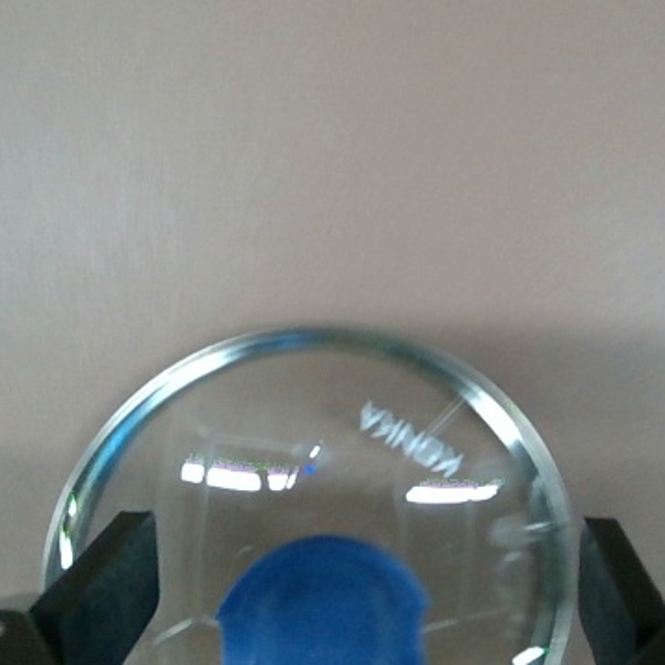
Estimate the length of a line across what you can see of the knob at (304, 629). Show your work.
Actual size ≈ 5.3 cm
Edges: (220, 629), (422, 629)
Apparent size = 422 - 220 = 202 px
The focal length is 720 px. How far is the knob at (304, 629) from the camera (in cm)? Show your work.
Depth = focal length × actual size / apparent size = 720 × 5.3 / 202 = 18.9 cm
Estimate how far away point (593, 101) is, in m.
0.26
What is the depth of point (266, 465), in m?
0.24
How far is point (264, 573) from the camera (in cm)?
18.8
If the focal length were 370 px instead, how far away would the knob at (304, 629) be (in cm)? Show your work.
Depth = focal length × actual size / apparent size = 370 × 5.3 / 202 = 9.7 cm
